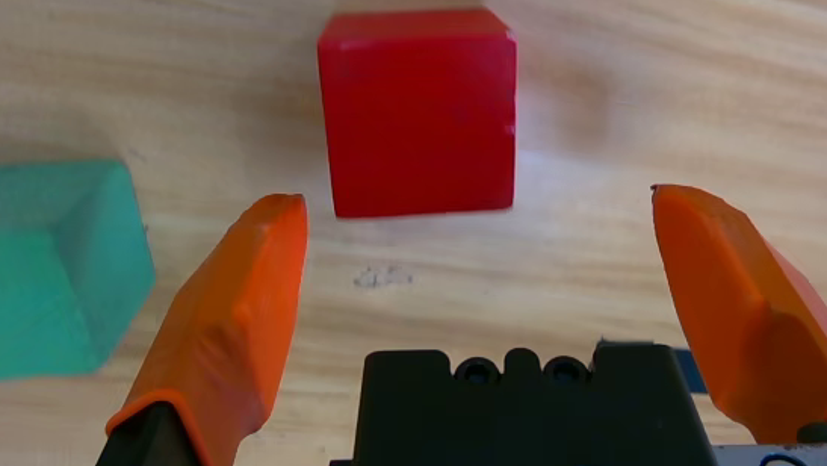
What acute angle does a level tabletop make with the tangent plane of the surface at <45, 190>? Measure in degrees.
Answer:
90°
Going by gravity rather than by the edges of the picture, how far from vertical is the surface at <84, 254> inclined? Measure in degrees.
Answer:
1°
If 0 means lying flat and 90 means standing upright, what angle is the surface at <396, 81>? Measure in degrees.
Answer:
1°
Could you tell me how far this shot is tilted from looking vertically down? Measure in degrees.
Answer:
29°
